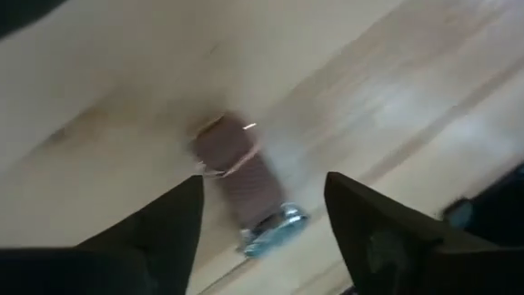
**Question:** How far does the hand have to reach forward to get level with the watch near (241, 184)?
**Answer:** 12 mm

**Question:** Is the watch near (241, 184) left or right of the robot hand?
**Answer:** left

